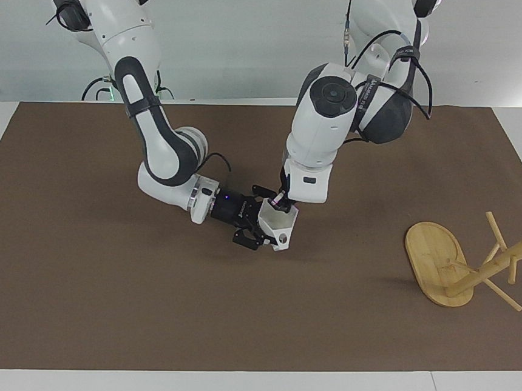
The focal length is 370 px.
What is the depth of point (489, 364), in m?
0.801
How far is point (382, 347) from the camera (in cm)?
80.8
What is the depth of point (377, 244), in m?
0.956
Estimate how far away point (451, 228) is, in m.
0.985
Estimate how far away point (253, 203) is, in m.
0.833
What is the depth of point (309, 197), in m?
0.616
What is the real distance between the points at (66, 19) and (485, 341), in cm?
114.5
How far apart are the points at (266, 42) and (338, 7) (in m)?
0.352
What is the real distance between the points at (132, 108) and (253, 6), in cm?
113.2
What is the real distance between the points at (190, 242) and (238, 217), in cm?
19.8
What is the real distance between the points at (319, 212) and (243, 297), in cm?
31.2
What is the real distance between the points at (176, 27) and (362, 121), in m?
1.330
